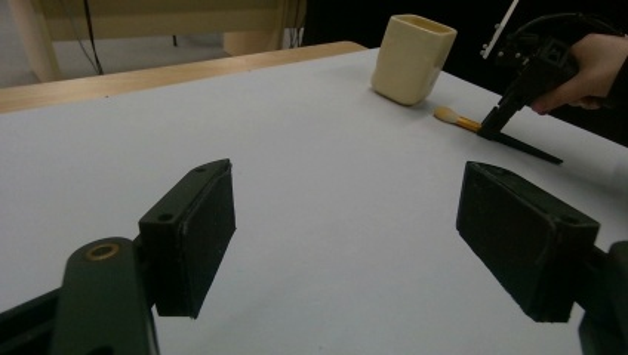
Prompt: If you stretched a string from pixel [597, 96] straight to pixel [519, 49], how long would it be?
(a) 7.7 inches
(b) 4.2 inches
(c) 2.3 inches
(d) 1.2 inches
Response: (b) 4.2 inches

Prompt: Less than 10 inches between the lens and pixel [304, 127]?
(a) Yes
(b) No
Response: (b) No

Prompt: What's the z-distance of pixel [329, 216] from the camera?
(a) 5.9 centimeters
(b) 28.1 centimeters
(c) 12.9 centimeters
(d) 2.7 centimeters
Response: (b) 28.1 centimeters

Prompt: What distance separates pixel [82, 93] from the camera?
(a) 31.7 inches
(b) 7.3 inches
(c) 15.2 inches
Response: (c) 15.2 inches

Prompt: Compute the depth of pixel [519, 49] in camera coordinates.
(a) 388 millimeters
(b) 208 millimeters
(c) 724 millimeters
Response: (a) 388 millimeters

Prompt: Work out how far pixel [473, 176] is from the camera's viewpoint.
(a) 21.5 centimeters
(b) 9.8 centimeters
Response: (b) 9.8 centimeters

